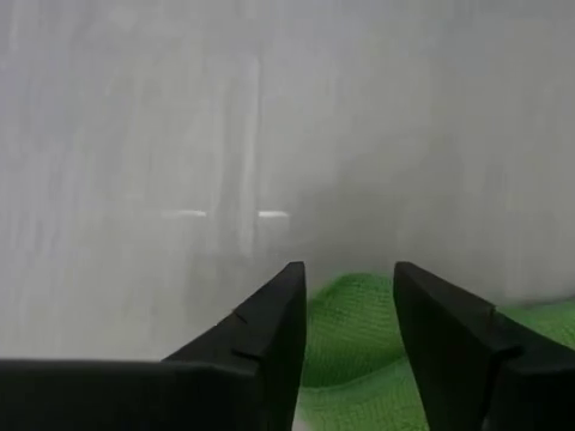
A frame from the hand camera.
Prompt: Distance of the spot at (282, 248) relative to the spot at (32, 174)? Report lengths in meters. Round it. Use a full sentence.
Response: The estimated distance from the spot at (282, 248) to the spot at (32, 174) is 0.10 m.

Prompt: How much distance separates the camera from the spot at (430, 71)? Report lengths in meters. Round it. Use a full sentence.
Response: The camera depth at the spot at (430, 71) is 0.14 m.

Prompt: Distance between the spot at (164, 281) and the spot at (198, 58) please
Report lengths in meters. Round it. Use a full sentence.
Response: distance from the spot at (164, 281) to the spot at (198, 58) is roughly 0.08 m

